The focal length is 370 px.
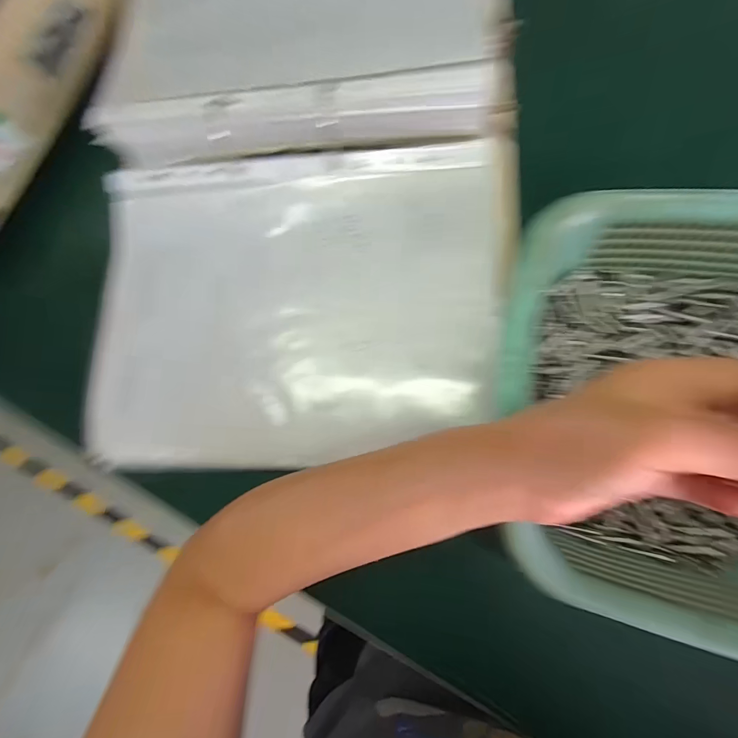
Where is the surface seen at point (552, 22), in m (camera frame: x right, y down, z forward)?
(0.219, -0.413, 0.448)

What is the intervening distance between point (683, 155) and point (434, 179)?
1.066 ft

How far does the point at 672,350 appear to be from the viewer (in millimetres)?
239

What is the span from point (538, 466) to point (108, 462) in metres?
0.31

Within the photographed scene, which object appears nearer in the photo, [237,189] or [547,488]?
[547,488]

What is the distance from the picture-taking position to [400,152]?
28.6cm

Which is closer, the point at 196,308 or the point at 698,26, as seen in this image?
the point at 196,308

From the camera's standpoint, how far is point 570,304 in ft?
0.83

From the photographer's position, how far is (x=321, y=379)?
10.84 inches

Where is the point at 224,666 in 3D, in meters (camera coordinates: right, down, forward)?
(-0.076, 0.156, 0.191)

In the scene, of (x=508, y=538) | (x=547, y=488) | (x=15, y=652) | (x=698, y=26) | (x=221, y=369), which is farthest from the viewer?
(x=15, y=652)

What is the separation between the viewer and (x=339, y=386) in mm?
274

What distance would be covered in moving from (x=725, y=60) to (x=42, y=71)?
0.63m

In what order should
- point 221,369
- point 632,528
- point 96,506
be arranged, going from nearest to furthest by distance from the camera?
point 632,528 → point 221,369 → point 96,506

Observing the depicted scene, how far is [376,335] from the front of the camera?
10.98 inches

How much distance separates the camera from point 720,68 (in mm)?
367

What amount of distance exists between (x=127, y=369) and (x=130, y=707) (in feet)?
0.71

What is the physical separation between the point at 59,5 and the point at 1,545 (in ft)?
6.38

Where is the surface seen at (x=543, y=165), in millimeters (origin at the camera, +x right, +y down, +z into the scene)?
(236, -274, 504)

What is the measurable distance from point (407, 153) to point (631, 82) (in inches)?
13.58

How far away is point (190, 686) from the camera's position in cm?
18.1

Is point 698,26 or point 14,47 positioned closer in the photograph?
point 14,47

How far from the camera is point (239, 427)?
278 mm
